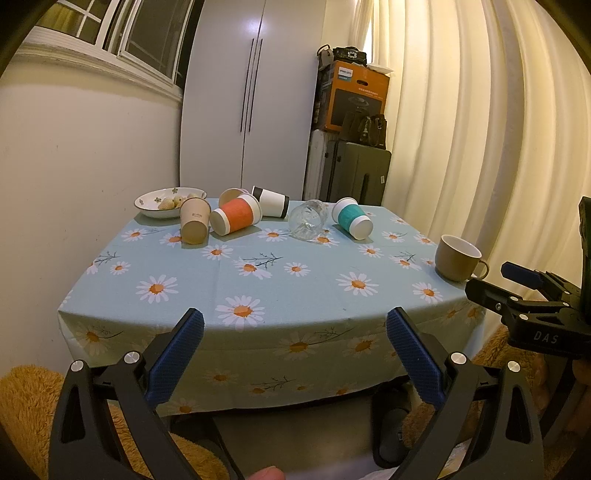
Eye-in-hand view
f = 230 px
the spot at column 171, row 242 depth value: 0.391 meters
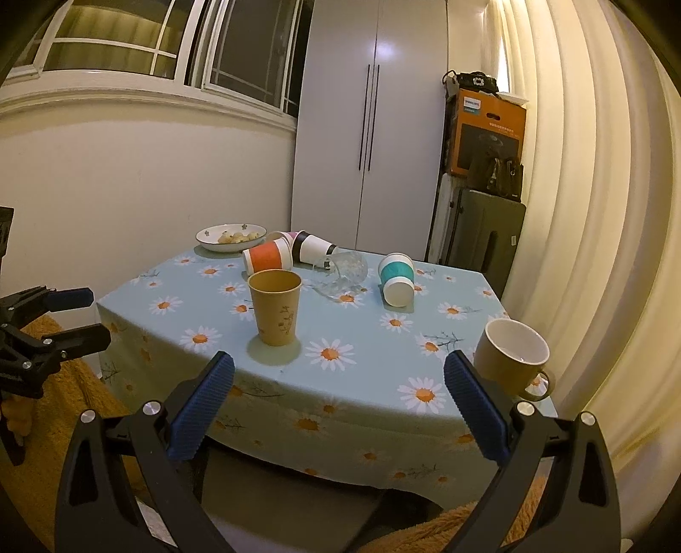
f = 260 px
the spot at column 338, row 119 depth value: 1.530 meters
